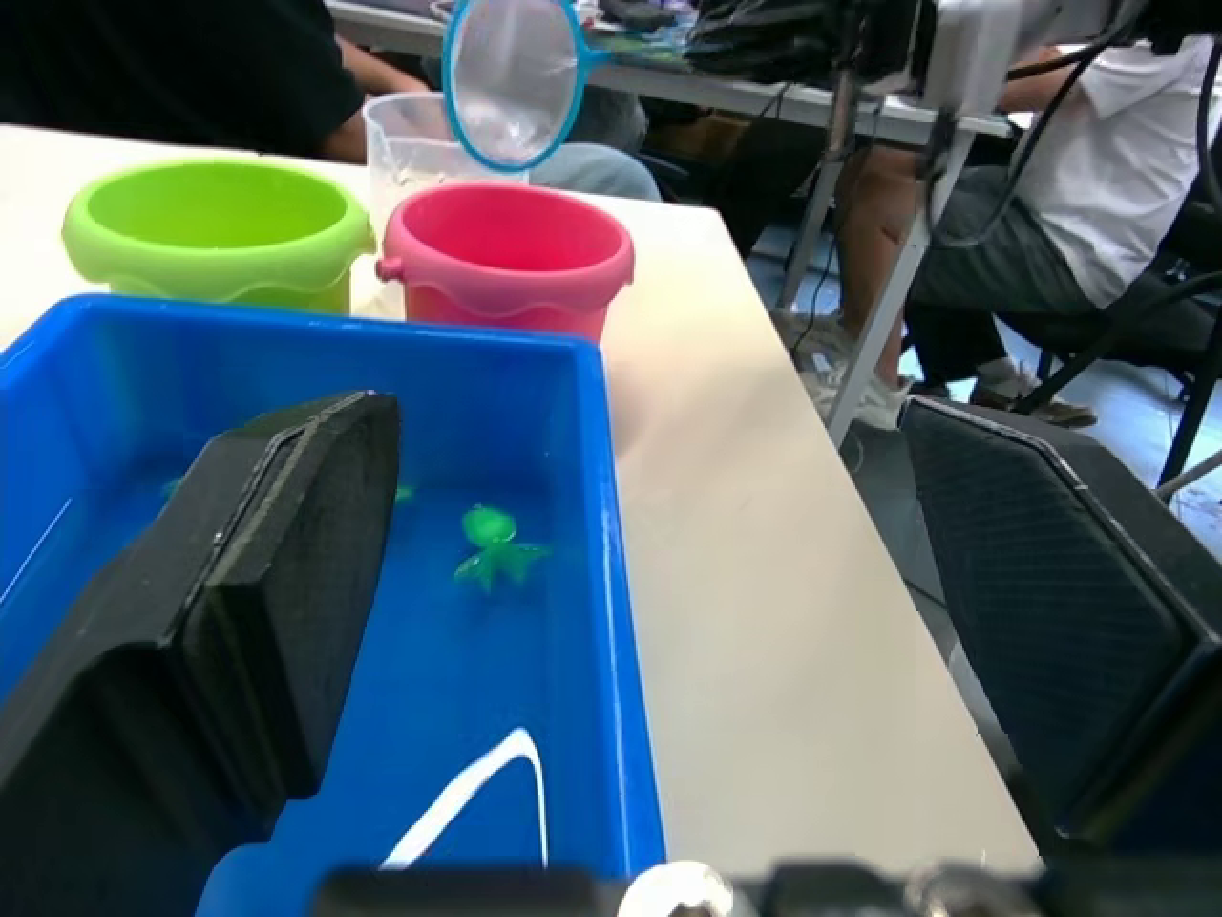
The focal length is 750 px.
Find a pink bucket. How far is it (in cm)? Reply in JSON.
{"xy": [506, 249], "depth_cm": 39.5}
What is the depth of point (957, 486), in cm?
8.7
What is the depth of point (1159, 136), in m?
1.153
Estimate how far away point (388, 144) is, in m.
0.421
